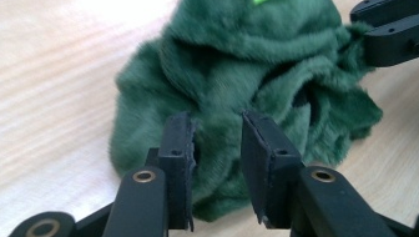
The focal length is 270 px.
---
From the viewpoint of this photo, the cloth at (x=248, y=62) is 13 centimetres away.
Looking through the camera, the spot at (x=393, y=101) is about 23 centimetres away.
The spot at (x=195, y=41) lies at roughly 13 centimetres from the camera.
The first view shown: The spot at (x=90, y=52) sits 19 centimetres from the camera.
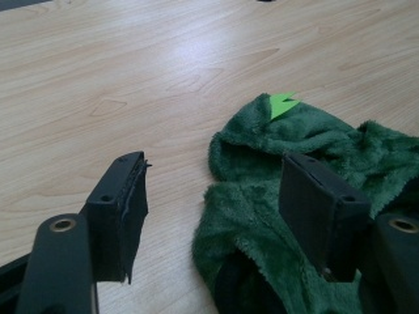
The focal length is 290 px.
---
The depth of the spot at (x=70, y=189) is 18 centimetres.
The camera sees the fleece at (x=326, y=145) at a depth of 21 centimetres.
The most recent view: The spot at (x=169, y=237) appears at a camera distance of 18 centimetres.
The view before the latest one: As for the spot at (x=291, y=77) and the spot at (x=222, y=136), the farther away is the spot at (x=291, y=77).
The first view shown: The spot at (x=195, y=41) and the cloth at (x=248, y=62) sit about 3 centimetres from each other.
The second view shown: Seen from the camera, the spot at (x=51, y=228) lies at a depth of 6 centimetres.
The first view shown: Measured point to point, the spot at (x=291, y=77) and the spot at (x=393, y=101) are 15 centimetres apart.
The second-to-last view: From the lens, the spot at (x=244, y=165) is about 10 centimetres away.
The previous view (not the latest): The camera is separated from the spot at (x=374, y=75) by 25 centimetres.
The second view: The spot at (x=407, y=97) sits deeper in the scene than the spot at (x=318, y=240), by 20 centimetres.
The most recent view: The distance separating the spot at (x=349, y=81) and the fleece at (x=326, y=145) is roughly 11 centimetres.
